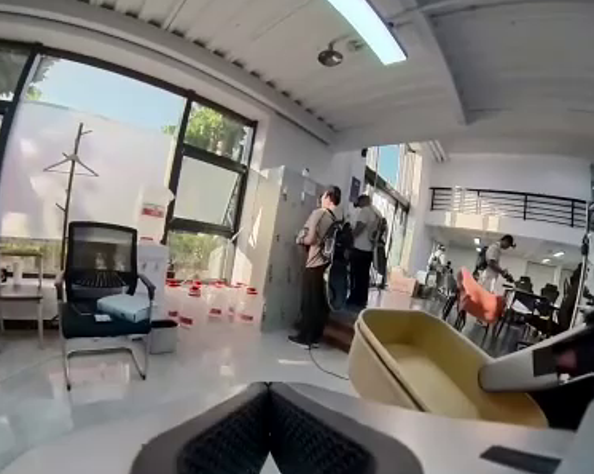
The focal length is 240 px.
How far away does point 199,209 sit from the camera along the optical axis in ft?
8.293

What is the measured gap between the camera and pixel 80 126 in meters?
1.293

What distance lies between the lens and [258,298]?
226.5 centimetres

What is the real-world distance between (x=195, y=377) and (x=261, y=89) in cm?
288.9

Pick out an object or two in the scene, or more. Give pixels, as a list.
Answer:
- container (438, 366)

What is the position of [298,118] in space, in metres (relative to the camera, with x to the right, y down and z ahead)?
(0.043, -1.523, 2.975)

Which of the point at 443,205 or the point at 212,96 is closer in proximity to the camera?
the point at 212,96

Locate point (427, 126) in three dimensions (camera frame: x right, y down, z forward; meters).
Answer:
(1.513, -1.295, 2.575)

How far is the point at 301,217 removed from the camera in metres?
2.638

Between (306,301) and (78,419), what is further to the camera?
(306,301)

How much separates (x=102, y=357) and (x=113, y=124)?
205.0cm

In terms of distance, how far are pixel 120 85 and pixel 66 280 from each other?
1.961 metres

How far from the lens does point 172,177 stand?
224.0 centimetres

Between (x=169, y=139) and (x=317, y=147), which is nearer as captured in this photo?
(x=169, y=139)

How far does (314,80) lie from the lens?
2434 millimetres

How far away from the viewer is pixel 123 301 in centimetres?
115.9

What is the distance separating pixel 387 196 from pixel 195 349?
4.994 metres

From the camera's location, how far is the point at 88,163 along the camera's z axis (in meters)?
1.672
